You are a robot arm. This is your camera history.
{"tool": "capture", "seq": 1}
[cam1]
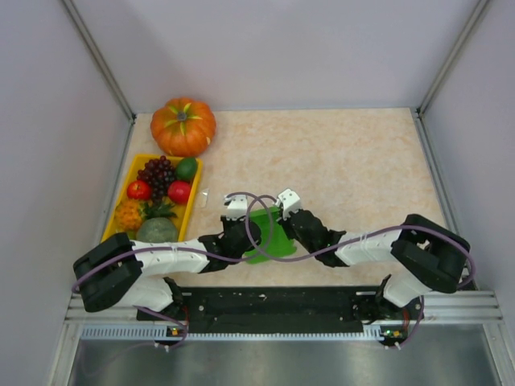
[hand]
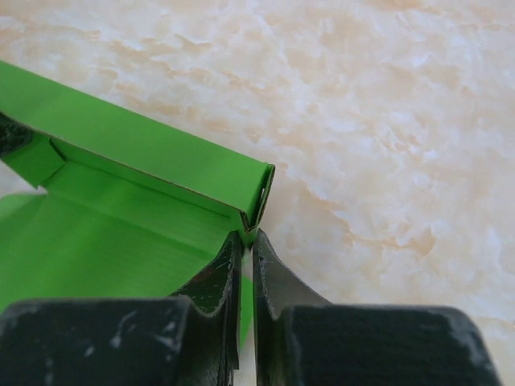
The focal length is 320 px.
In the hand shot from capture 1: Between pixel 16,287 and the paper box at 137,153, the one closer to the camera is the paper box at 137,153.
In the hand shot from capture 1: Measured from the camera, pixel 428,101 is 24.2 cm away.
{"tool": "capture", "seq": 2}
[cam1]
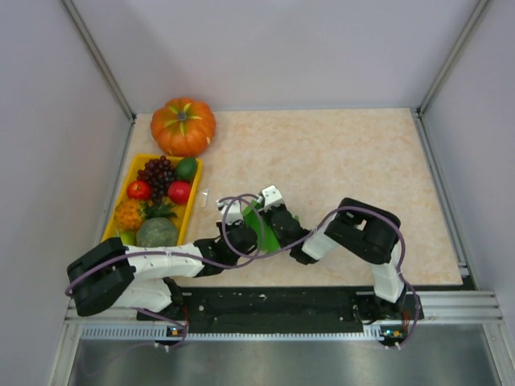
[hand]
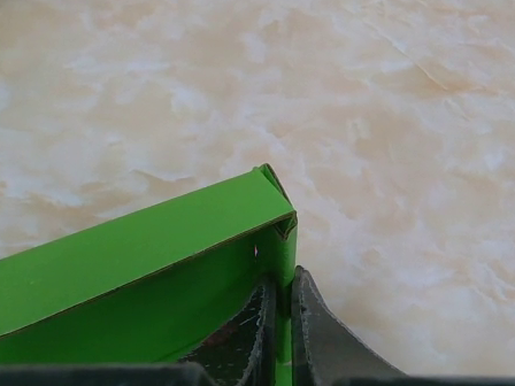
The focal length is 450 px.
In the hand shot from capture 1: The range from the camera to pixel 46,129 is 11.8 cm.
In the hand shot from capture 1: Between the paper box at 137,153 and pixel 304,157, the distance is 12.6 cm.
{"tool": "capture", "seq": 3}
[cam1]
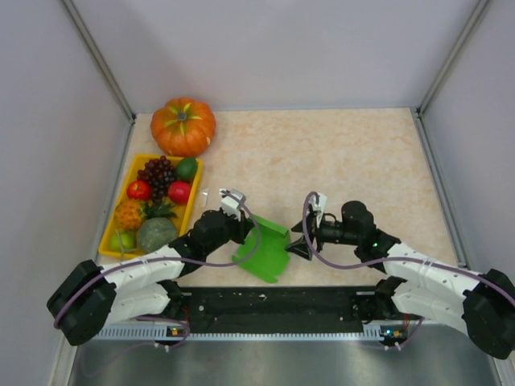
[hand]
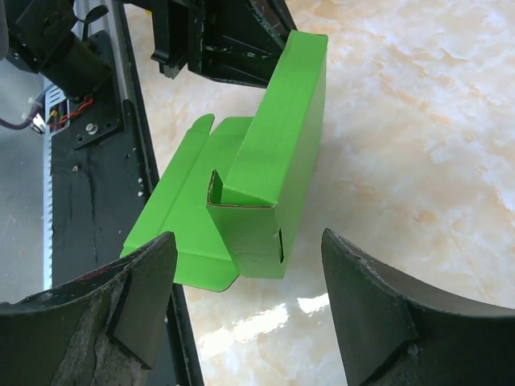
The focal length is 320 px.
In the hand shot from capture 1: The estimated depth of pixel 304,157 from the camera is 21.7 cm.
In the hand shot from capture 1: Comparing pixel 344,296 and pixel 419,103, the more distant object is pixel 419,103.
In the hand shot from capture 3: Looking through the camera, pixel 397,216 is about 24.8 cm away.
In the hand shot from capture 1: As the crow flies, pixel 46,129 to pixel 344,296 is 17.8 cm.
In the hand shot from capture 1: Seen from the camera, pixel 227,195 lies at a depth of 11.2 cm.
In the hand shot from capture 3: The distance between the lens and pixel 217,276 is 20.5 cm.
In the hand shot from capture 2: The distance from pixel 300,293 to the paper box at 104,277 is 4.8 cm.
